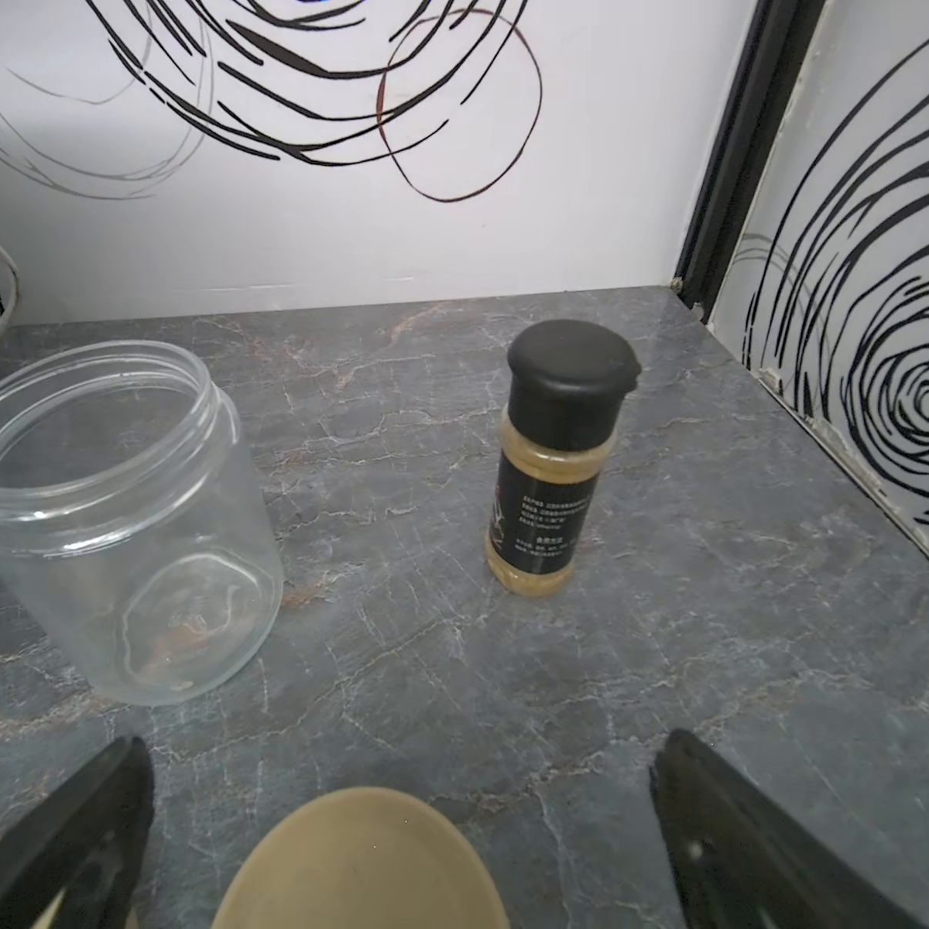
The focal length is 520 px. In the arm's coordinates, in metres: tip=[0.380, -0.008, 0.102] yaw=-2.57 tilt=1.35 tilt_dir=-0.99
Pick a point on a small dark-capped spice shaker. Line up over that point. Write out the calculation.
Small dark-capped spice shaker: pixel (553, 467)
Going straight down, the gripper lands at: (419, 888)
Error right in the image ≈ 0.049 m
Error up in the image ≈ 0.096 m
Image right, in the arm's axes = (cos(yaw), sin(yaw)) = (cos(-2.57), sin(-2.57)) = (-0.841, -0.541)
Image up, in the arm's axes = (-sin(yaw), cos(yaw)) = (0.541, -0.841)
Move = error right × image right + error up × image up = 0.049 × (-0.841, -0.541) + 0.096 × (0.541, -0.841) = (0.011, -0.107) m
Target = tip + move = (0.380, -0.008) + (0.011, -0.107) = (0.391, -0.115) m
Length of the move = √(0.011² + (-0.107)²) = 0.108 m
Lined up before moving (within 0.02 m)? 0.108 ≥ 0.02, so no
